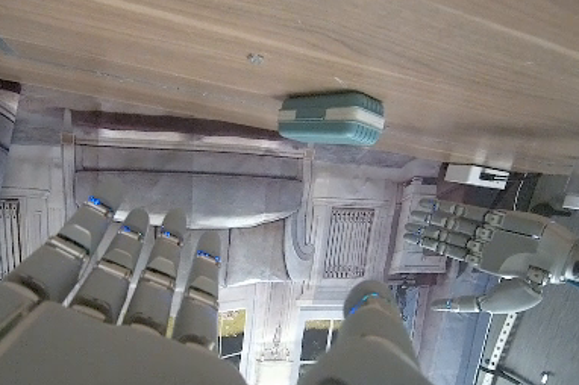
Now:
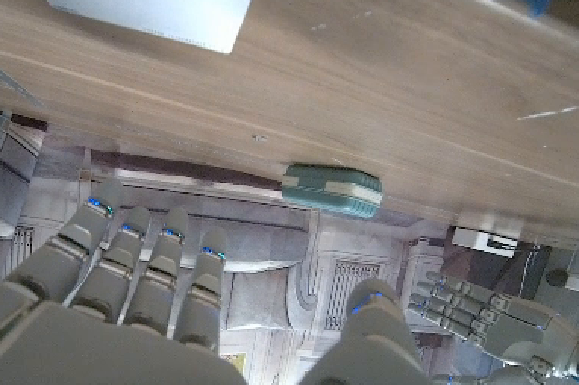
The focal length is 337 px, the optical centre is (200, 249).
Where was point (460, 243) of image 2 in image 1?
[452, 179]
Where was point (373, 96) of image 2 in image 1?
out of view
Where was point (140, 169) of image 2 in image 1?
[124, 127]
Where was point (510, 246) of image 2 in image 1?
[502, 177]
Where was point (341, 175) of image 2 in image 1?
[342, 99]
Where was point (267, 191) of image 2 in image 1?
[259, 141]
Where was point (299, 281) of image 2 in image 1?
[295, 231]
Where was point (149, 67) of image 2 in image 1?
out of view
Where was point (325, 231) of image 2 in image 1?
[319, 178]
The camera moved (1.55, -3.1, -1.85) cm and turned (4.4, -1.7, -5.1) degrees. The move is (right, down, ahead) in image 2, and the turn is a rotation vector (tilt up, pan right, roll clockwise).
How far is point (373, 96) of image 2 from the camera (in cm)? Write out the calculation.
Match in image 1: out of view, so can't triangulate
Depth by eye ≈ 17.6 cm
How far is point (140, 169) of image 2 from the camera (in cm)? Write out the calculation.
Match in image 1: (124, 127)
Lens distortion: small, but non-square pixels can throw off triangulation
Depth by eye ≈ 78.9 cm
